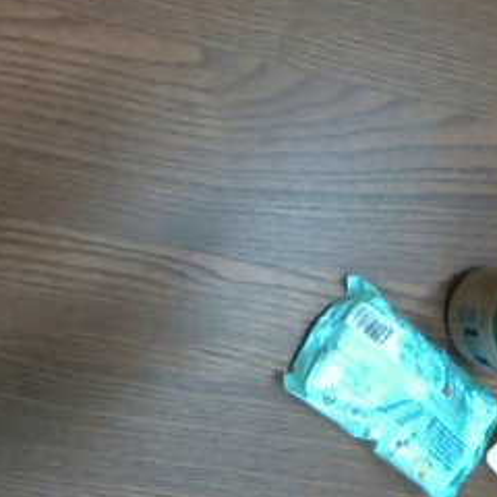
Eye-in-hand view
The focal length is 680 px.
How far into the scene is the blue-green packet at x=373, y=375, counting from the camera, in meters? Roughly 0.391 meters.
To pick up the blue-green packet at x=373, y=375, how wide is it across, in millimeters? I'd estimate 69 millimeters.
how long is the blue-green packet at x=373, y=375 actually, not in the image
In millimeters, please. 122 millimeters.
